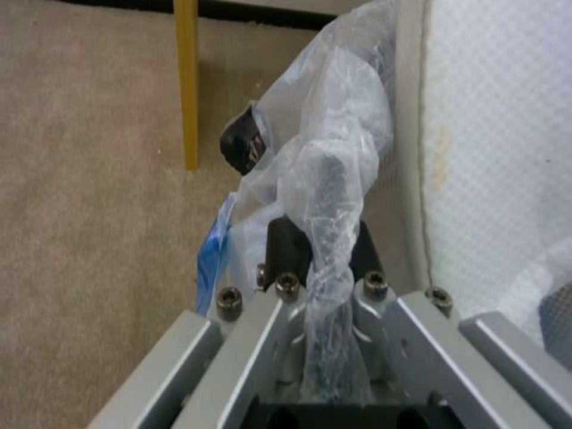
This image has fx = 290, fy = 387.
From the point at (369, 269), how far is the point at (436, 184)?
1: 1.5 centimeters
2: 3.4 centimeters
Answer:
2: 3.4 centimeters
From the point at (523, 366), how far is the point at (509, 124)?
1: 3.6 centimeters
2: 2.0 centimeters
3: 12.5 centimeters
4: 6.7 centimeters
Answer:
4: 6.7 centimeters
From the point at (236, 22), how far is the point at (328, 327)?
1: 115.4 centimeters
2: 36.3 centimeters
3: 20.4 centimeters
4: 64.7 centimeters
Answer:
1: 115.4 centimeters
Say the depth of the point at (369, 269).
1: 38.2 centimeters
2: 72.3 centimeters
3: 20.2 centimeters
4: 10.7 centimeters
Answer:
4: 10.7 centimeters
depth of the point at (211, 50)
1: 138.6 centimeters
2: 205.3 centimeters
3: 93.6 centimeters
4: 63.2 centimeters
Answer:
3: 93.6 centimeters
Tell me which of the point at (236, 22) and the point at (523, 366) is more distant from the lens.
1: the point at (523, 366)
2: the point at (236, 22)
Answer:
2: the point at (236, 22)
